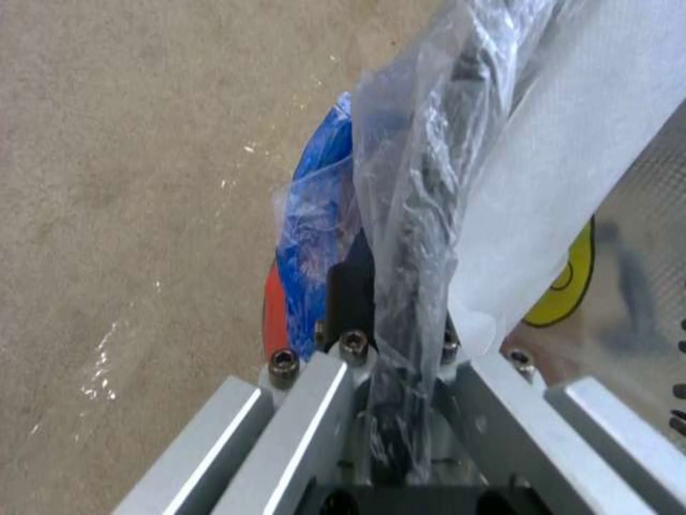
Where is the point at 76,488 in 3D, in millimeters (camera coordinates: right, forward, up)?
(-250, 325, -164)

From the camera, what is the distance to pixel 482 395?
0.257 ft

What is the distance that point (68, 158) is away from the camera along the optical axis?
16.66 inches

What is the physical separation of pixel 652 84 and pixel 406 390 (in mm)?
112

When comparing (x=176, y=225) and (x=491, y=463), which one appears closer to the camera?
(x=491, y=463)

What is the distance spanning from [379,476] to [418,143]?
0.064m

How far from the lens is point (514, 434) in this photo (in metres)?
0.069

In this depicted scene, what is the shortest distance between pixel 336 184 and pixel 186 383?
0.316m

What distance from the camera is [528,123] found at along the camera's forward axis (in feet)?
0.354

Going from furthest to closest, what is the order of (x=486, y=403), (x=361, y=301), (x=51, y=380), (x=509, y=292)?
(x=51, y=380)
(x=509, y=292)
(x=361, y=301)
(x=486, y=403)

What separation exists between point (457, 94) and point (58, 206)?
47.8cm

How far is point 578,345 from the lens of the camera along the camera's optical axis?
21.1cm

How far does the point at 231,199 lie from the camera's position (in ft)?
1.566

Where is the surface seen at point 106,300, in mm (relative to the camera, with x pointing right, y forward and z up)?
(-261, 385, -38)

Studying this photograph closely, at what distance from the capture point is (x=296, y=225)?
6.18 inches

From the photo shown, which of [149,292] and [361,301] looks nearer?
[361,301]

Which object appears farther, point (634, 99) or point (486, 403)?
point (634, 99)

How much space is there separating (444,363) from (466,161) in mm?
41

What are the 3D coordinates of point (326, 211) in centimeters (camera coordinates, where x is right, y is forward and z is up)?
(-0.7, 15.2, 1.4)

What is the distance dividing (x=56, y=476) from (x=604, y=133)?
451mm

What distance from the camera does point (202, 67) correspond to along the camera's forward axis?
1.764ft

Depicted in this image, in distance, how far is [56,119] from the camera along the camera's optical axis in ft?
1.427

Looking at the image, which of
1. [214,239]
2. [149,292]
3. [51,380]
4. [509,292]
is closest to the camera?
[509,292]
